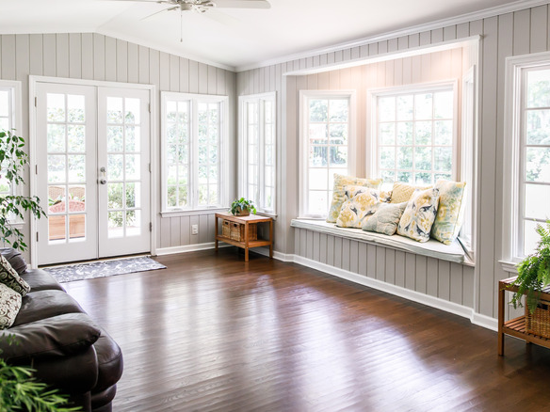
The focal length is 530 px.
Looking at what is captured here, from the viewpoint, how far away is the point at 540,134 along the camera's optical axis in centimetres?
374

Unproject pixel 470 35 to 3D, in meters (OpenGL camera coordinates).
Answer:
(1.51, 1.32, -4.13)

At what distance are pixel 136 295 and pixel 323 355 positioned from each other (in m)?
2.12

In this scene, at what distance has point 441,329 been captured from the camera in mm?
4013

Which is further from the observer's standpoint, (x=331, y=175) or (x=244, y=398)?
(x=331, y=175)

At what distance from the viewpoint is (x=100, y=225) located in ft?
20.5

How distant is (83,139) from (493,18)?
14.4 feet

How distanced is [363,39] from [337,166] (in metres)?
1.54

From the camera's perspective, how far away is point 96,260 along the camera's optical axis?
625cm

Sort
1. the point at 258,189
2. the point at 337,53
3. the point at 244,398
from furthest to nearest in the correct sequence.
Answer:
the point at 258,189 > the point at 337,53 > the point at 244,398

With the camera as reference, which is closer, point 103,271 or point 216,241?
point 103,271

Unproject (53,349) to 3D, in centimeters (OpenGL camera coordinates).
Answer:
(-88, -57, -210)

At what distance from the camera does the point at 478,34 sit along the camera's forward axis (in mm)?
4054

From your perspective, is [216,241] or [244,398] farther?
[216,241]

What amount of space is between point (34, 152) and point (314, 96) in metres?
3.17

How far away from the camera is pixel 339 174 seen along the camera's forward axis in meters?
6.09

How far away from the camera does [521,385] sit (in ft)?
10.0

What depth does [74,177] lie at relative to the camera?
6.05 meters

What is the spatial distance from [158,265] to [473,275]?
345cm

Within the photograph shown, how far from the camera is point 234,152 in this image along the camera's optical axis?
730 cm

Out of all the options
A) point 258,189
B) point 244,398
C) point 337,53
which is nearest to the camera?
point 244,398

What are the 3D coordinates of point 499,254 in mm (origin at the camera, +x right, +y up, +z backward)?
(1664, -359, -3965)

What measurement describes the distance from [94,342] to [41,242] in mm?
4072
